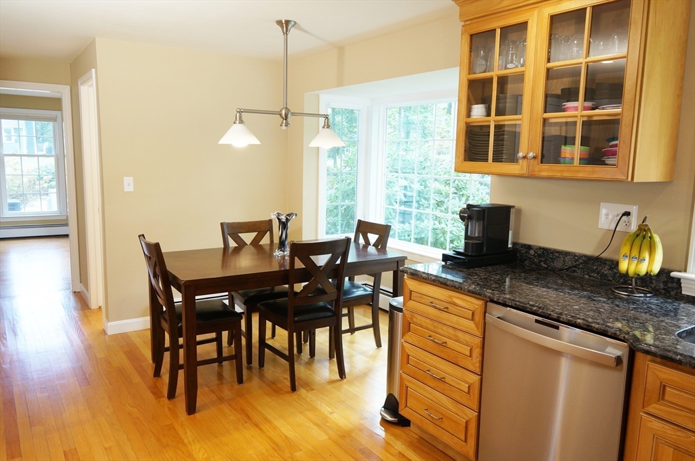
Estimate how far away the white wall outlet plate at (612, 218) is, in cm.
226.4
